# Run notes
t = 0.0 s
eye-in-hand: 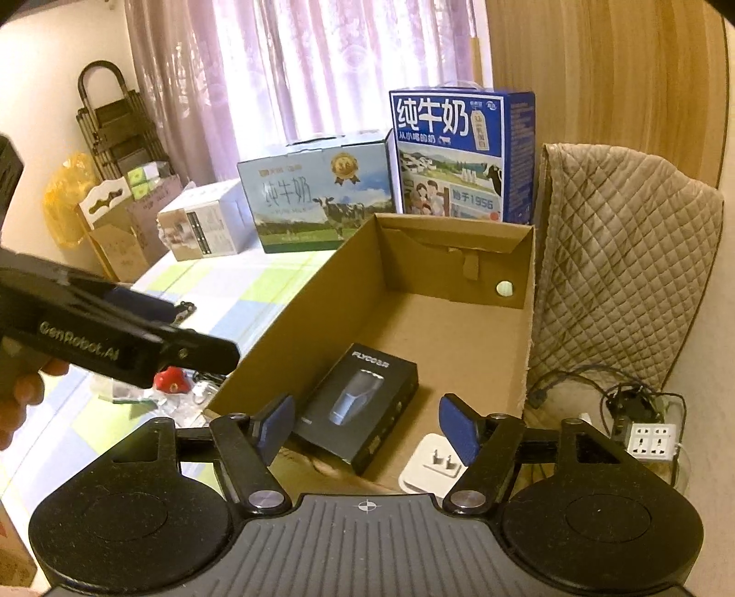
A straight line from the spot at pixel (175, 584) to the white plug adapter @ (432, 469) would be 27.0 centimetres long.
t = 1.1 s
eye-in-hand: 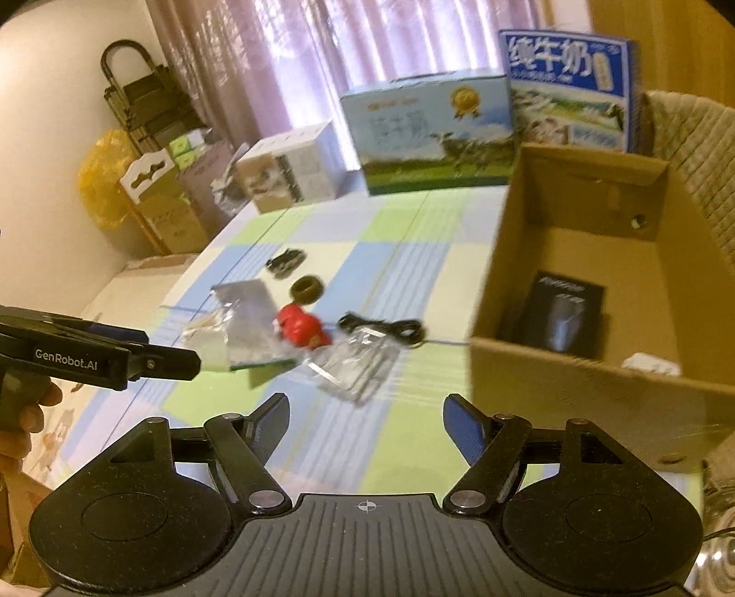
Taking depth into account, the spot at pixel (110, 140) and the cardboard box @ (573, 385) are 187.4 centimetres apart.
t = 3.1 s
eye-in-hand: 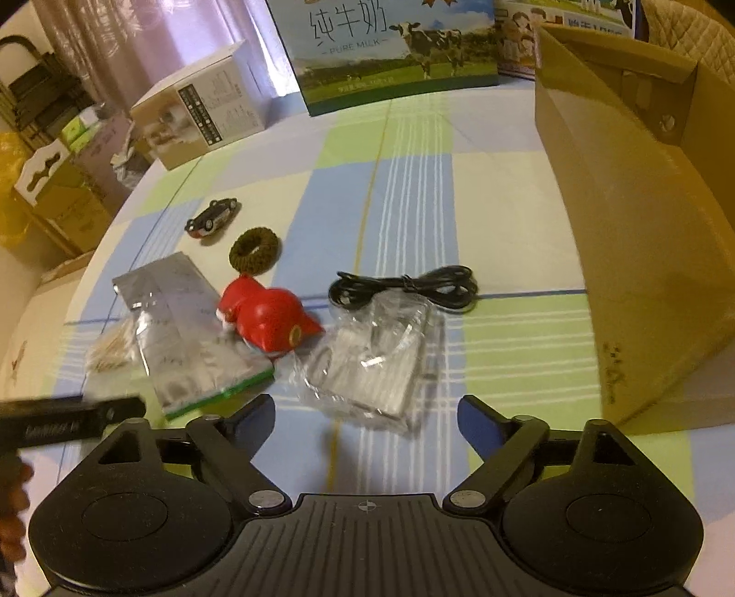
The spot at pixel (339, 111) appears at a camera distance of 40.8 centimetres.
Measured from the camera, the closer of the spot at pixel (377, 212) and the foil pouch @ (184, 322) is the foil pouch @ (184, 322).
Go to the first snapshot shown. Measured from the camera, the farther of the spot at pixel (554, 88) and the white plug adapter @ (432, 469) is the spot at pixel (554, 88).
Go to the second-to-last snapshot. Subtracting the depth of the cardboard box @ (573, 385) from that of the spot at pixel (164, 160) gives 116.8 centimetres.
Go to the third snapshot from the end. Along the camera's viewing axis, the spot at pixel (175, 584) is 3.3 centimetres out.
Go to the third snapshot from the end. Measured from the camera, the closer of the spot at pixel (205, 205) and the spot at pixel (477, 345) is the spot at pixel (477, 345).
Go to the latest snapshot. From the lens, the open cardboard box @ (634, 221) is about 11.8 centimetres away.
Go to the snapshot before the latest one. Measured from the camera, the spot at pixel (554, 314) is 28.2 centimetres away.
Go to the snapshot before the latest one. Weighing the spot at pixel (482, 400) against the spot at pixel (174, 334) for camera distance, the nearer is the spot at pixel (482, 400).
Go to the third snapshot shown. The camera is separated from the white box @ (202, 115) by 38.7 centimetres.
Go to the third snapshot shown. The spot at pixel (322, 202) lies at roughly 30.7 centimetres from the camera.
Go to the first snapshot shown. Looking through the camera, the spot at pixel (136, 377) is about 10.6 centimetres away.
